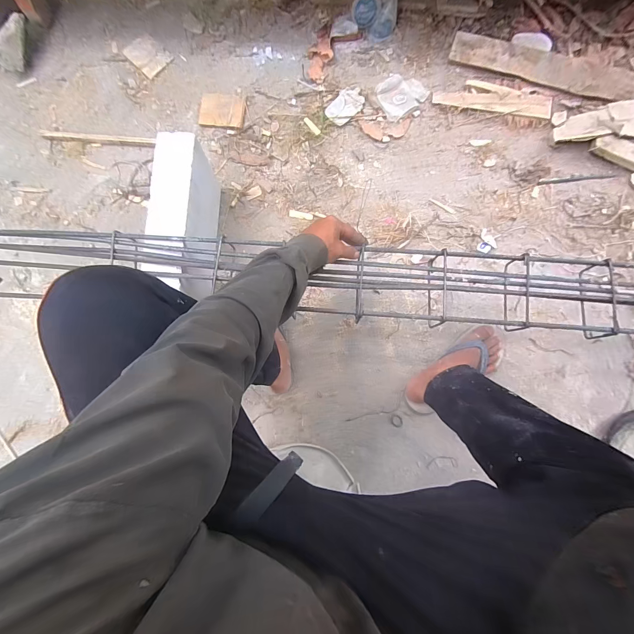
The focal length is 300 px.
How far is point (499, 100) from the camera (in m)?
0.801
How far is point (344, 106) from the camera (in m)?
0.800
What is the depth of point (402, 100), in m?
0.803
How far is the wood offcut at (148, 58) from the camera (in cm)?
84.5
